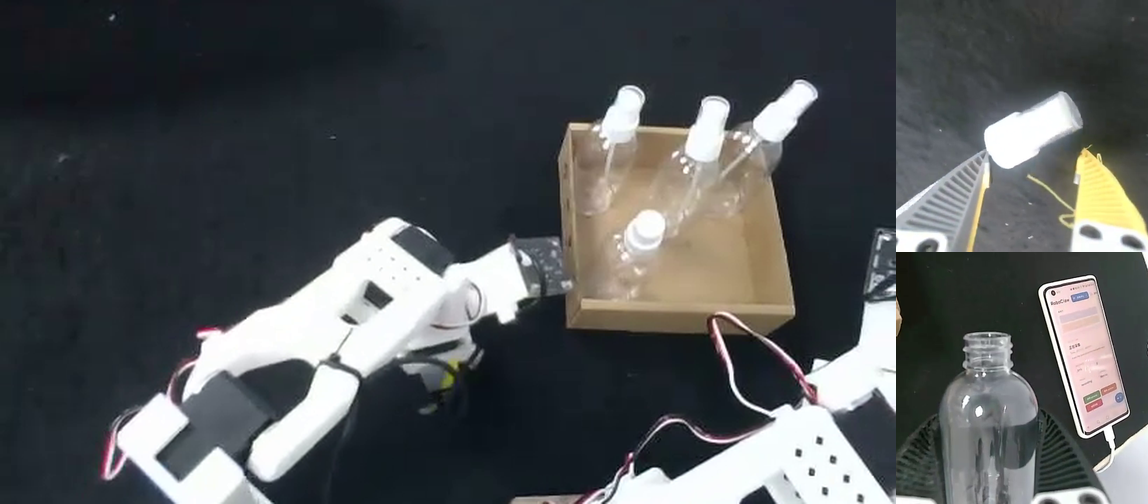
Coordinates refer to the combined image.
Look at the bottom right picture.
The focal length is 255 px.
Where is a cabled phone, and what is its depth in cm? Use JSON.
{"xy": [1084, 353], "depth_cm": 26.8}
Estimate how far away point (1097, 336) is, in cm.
27.5
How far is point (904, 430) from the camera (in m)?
0.20
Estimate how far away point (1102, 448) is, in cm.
28.1
